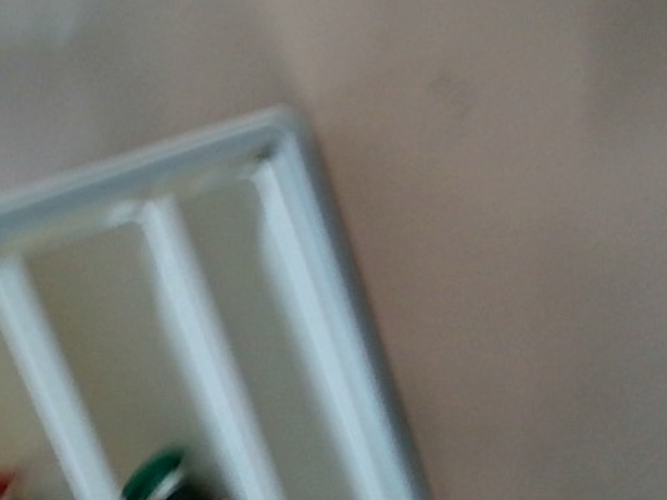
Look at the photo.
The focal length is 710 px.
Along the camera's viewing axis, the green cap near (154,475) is 31.8 cm out.
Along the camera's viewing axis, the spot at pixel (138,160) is 27.0 cm out.
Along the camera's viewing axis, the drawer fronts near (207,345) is 28.9 cm out.
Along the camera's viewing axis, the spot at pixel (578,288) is 27.4 cm out.
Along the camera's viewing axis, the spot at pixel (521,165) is 27.3 cm out.
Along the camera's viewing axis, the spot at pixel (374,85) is 30.4 cm out.
